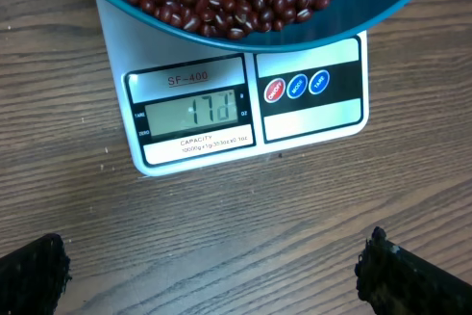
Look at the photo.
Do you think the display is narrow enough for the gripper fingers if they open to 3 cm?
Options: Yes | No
Yes
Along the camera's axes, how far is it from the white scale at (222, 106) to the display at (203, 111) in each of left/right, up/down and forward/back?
left 1.1 cm, then down 0.3 cm, then back 0.1 cm
